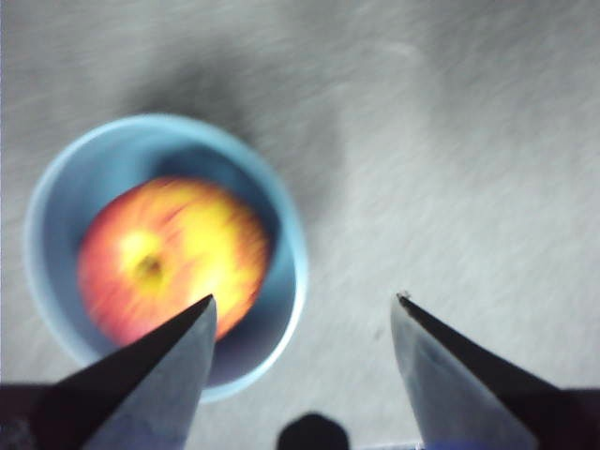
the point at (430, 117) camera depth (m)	0.202
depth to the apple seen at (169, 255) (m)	0.169
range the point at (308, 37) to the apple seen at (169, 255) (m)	0.120
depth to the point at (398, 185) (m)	0.212
